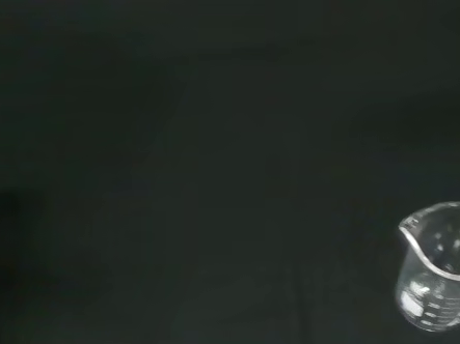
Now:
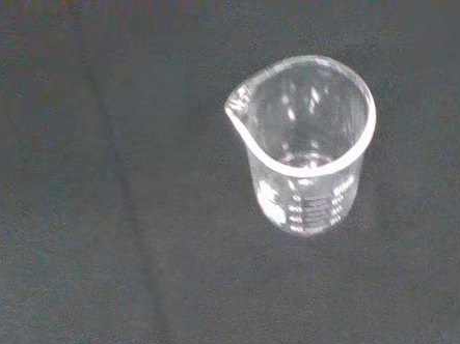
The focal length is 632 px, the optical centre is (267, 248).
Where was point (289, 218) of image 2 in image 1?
[425, 312]
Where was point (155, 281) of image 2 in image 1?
[314, 342]
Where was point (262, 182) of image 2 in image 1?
[415, 283]
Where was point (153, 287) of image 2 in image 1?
out of view
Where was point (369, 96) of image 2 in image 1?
out of view
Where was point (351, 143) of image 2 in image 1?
out of view
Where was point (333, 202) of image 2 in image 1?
out of view
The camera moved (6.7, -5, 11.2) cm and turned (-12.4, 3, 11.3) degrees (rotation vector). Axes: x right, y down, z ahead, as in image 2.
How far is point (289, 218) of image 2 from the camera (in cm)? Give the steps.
Match in image 1: (425, 312)
Lens distortion: small
Without the rotation = (425, 312) rotated by (12.4, -3, -11.3) degrees = (387, 147)
Shift in x = 387 − 289 = 98 px
Pixels from centre = 387 − 267 = 120 px
Depth = (focal length × move right − pixels from centre × move ahead) ÷ shift = (632 × 6.7 − 120 × 11.2) ÷ 98 = (4234.4 − 1344) ÷ 98 = 2890.4 ÷ 98 = 29.5 cm
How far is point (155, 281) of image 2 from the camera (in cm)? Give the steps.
Match in image 1: (314, 342)
Lens distortion: small
Without the rotation = (314, 342) rotated by (12.4, -3, -11.3) degrees = (285, 198)
Shift in x = 285 − 155 = 130 px
Pixels from centre = 285 − 267 = 18 px
Depth = (focal length × move right − pixels from centre × move ahead) ÷ shift = (632 × 6.7 − 18 × 11.2) ÷ 130 = (4234.4 − 201.6) ÷ 130 = 4032.8 ÷ 130 = 31.0 cm
